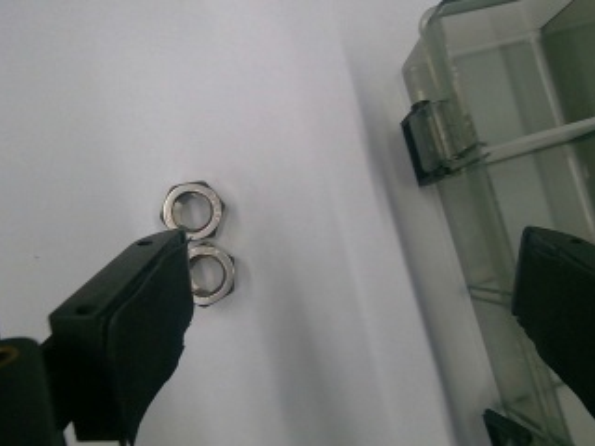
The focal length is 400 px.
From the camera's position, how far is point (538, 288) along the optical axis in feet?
0.277

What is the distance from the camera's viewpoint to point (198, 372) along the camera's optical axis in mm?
154

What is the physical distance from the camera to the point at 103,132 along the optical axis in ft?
0.518

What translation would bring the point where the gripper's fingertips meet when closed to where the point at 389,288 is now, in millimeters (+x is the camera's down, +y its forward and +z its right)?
(18, 48, 23)

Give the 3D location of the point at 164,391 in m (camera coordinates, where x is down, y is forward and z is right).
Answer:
(0.063, 0.153, -0.050)

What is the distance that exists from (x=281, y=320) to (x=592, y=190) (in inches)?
5.48

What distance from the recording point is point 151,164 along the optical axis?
15.8cm

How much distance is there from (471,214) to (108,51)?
158mm

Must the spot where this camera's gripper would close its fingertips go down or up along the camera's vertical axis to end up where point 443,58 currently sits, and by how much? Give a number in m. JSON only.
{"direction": "up", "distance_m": 0.061}

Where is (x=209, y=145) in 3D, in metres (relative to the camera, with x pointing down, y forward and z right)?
(-0.030, 0.160, -0.034)

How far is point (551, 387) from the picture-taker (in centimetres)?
12.1

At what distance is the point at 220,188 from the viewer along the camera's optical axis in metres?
0.159

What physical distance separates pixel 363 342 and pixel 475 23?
14.2cm

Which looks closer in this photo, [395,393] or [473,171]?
[473,171]

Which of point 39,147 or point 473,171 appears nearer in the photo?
point 473,171

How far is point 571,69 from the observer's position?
15.5 centimetres

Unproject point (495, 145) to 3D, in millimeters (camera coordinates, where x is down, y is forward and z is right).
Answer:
(-32, 163, 82)

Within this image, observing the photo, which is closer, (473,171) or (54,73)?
(473,171)

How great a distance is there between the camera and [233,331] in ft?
0.510

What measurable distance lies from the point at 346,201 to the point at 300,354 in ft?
0.205

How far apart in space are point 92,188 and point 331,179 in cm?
9.2

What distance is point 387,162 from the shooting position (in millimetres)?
163

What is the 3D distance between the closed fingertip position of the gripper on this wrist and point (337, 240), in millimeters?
48

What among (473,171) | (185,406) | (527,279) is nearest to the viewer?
(527,279)

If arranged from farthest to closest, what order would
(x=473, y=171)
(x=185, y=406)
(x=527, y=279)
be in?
(x=185, y=406) > (x=473, y=171) > (x=527, y=279)

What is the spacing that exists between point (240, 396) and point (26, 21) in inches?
6.55

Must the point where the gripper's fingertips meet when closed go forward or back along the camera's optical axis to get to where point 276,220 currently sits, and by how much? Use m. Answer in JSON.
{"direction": "forward", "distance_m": 0.047}
